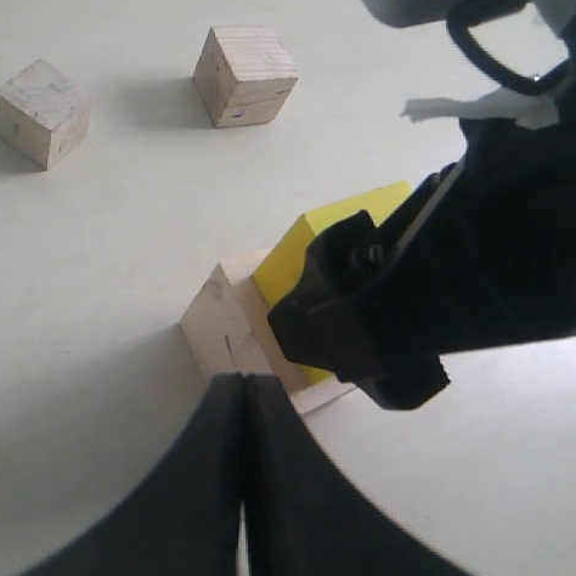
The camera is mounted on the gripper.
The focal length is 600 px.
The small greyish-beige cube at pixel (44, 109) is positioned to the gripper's left.
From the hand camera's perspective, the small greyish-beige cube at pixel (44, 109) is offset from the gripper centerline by 3.1cm up.
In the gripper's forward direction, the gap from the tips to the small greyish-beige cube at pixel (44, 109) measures 25.0cm.
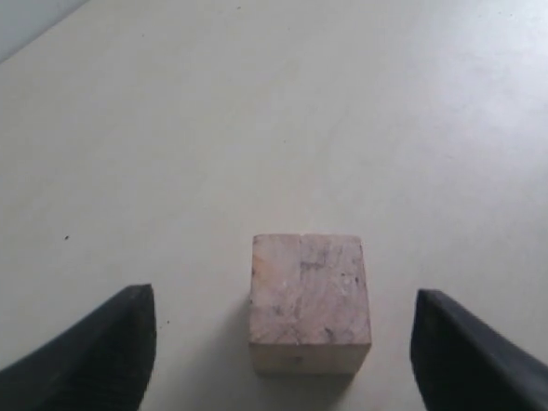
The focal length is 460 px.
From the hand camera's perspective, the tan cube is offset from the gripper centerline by 1.7cm down.
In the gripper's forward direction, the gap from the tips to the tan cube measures 2.1cm.
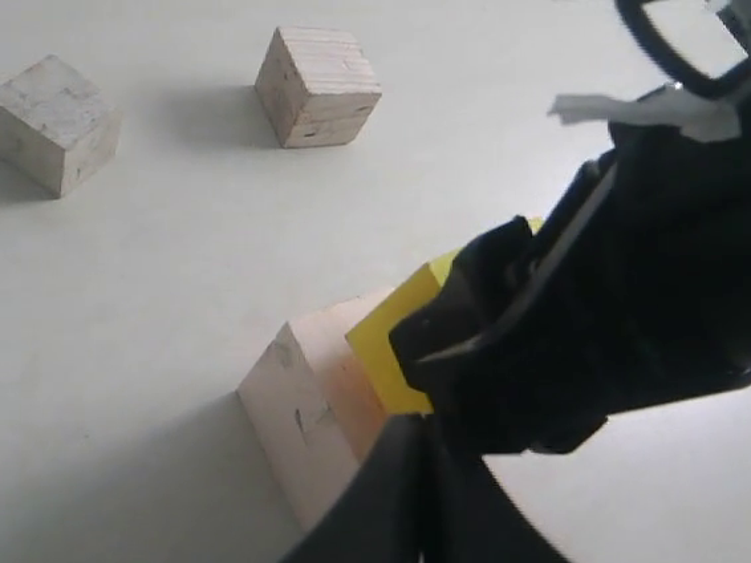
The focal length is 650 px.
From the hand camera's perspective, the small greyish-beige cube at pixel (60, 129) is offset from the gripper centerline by 3.6cm up.
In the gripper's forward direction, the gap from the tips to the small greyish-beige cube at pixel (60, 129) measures 19.6cm.
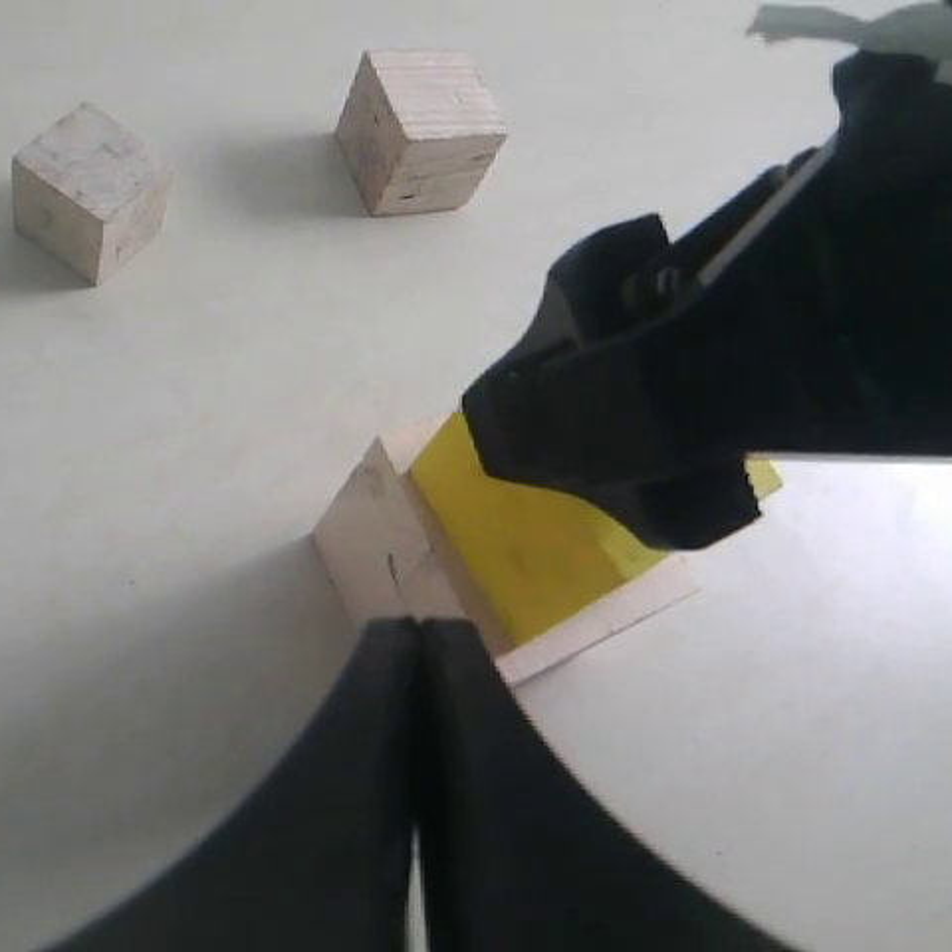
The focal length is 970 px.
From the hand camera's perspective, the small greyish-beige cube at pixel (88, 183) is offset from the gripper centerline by 3.3cm up.
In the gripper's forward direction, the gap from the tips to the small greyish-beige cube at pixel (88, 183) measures 25.0cm.
